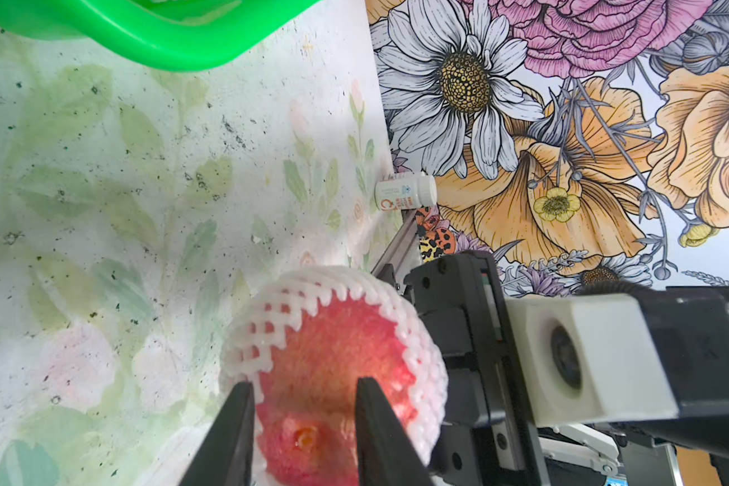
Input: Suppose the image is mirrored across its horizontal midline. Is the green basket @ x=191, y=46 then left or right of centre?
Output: Left
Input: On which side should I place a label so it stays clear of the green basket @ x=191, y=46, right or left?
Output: Right
